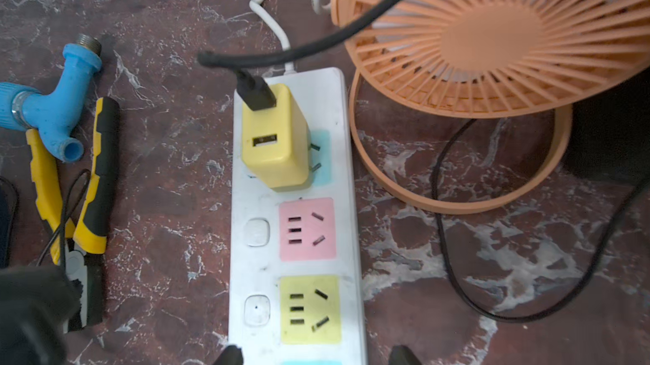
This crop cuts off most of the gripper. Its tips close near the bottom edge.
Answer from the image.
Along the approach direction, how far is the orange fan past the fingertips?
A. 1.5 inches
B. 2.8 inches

B.

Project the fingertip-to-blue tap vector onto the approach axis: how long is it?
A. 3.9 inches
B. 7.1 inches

B.

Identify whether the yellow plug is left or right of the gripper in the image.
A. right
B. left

B.

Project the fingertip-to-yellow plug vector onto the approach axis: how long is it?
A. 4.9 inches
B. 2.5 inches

B.

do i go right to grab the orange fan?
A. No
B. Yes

B.

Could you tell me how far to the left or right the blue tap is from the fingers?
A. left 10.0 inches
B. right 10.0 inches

A.

